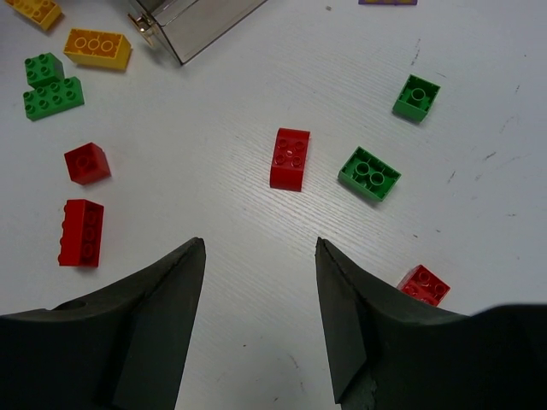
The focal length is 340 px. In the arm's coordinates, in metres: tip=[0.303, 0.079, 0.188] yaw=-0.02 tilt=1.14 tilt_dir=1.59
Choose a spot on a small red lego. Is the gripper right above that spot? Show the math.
Small red lego: at (291, 143)
Spot straight below the gripper: (281, 272)
Error right in the picture ≈ 0.012 m
Error up in the picture ≈ 0.123 m
Picture right, in the arm's axes = (cos(yaw), sin(yaw)) = (cos(-0.02), sin(-0.02)) = (1.000, -0.020)
Picture up, in the arm's axes = (-sin(yaw), cos(yaw)) = (0.020, 1.000)
Move = error right × picture right + error up × picture up = 0.012 × (1.000, -0.020) + 0.123 × (0.020, 1.000) = (0.014, 0.123) m
New position = tip + move = (0.303, 0.079) + (0.014, 0.123) = (0.317, 0.202) m
Length of the move = √(0.014² + 0.123²) = 0.124 m
Lined up (within 0.02 m)? 0.124 ≥ 0.02, so no
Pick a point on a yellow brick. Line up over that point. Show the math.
Yellow brick: at (99, 49)
Spot straight below the gripper: (281, 272)
Error right in the picture ≈ -0.200 m
Error up in the picture ≈ 0.242 m
Picture right, in the arm's axes = (cos(yaw), sin(yaw)) = (cos(-0.02), sin(-0.02)) = (1.000, -0.020)
Picture up, in the arm's axes = (-sin(yaw), cos(yaw)) = (0.020, 1.000)
Move = error right × picture right + error up × picture up = -0.200 × (1.000, -0.020) + 0.242 × (0.020, 1.000) = (-0.195, 0.246) m
New position = tip + move = (0.303, 0.079) + (-0.195, 0.246) = (0.108, 0.325) m
Length of the move = √((-0.195)² + 0.246²) = 0.314 m
Lined up already (within 0.02 m)? 0.314 ≥ 0.02, so no
